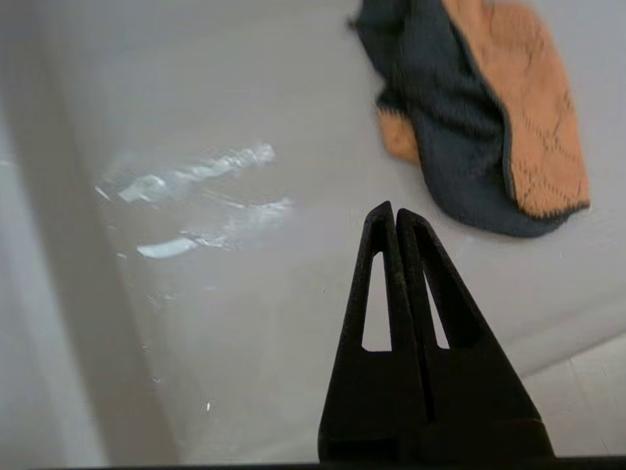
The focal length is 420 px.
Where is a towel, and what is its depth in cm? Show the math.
Position in the image: (477, 124)
Edge pixels: (382, 138), (569, 84)
Size in pixels = √((569 − 382)² + (138 − 84)²) = 195 px
True size ≈ 12.2 cm
Depth = focal length × true size / size in pixels = 420 × 12.2 / 195 = 26.3 cm
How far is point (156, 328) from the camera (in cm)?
23.9
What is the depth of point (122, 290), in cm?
23.3
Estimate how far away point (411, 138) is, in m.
0.254
